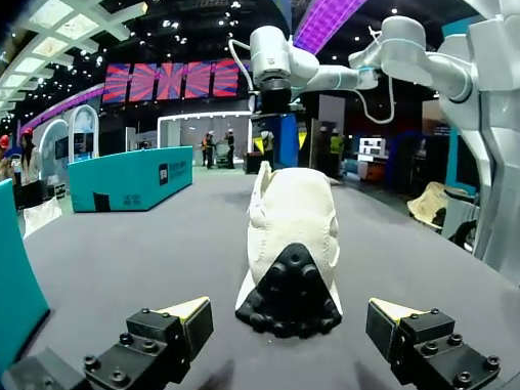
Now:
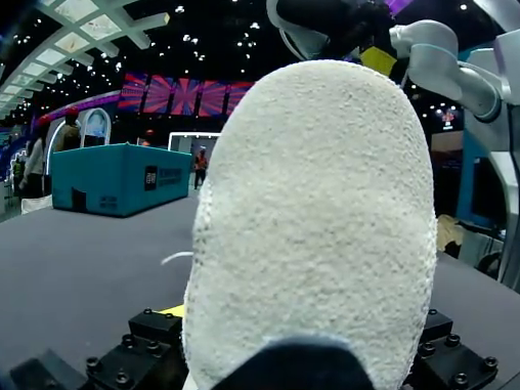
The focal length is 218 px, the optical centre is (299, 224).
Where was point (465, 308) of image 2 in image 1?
[413, 261]
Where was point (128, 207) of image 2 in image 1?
[149, 201]
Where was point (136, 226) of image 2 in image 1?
[162, 217]
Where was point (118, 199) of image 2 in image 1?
[140, 196]
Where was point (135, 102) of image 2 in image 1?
[120, 93]
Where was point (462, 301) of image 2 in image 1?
[412, 256]
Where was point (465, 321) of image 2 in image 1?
[409, 269]
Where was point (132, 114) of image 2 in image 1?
[118, 104]
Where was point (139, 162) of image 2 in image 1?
[154, 162]
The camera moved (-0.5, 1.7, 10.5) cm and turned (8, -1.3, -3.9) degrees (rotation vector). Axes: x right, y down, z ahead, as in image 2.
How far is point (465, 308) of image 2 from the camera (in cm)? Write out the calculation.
Same point in image 1: (413, 261)
Lens distortion: too large to triangulate
Depth ≈ 16.4 cm
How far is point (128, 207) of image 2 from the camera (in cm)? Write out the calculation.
Same point in image 1: (149, 201)
Lens distortion: too large to triangulate
Depth ≈ 32.6 cm
